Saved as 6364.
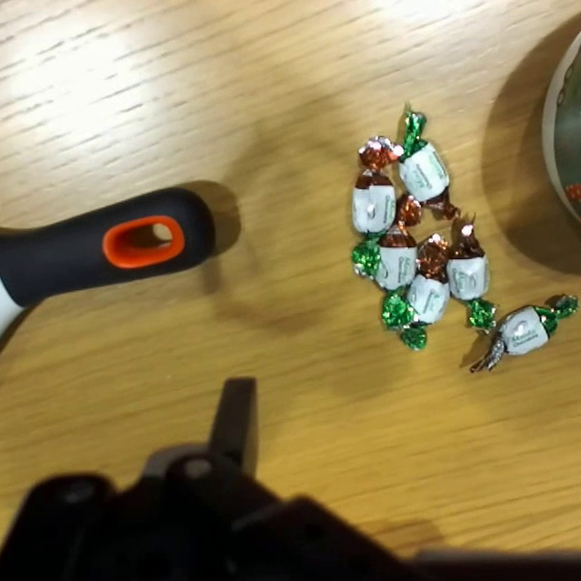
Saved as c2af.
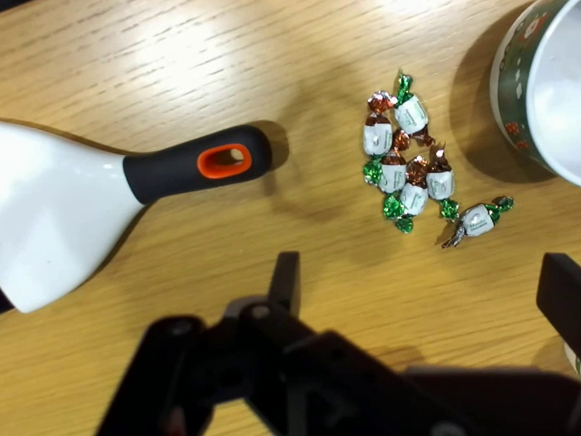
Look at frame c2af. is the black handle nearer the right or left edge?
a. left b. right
a
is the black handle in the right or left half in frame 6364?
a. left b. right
a
